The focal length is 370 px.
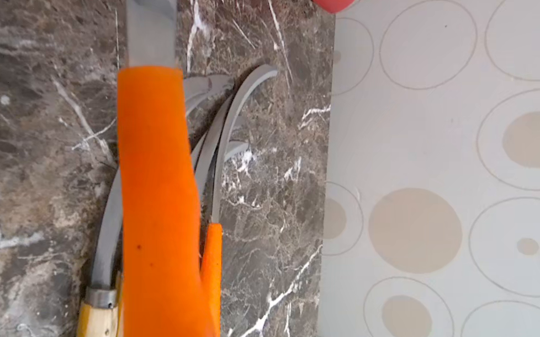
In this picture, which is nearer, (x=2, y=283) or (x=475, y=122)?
(x=2, y=283)

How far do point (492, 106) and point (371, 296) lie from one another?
0.265 meters

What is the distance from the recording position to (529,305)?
49.8cm

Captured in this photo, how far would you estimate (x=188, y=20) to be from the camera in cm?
25.8

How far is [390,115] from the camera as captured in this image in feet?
1.836

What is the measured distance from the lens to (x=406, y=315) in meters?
0.549

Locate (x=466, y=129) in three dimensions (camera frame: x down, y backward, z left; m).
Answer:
(-0.042, -0.523, -0.225)

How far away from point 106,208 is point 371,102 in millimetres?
453

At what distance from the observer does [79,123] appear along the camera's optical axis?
0.593 ft

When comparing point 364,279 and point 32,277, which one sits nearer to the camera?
point 32,277

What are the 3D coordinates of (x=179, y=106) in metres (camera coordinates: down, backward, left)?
(-0.014, -0.088, 0.022)

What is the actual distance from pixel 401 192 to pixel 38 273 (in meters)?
0.480

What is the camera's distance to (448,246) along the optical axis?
53.0 centimetres

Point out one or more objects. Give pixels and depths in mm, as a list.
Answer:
- sickle [159, 218]: 80 mm

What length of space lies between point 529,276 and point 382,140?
0.211 metres

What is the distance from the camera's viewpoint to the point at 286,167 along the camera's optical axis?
1.354 ft

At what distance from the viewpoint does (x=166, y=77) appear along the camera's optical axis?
3.38 inches

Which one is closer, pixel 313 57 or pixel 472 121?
pixel 313 57
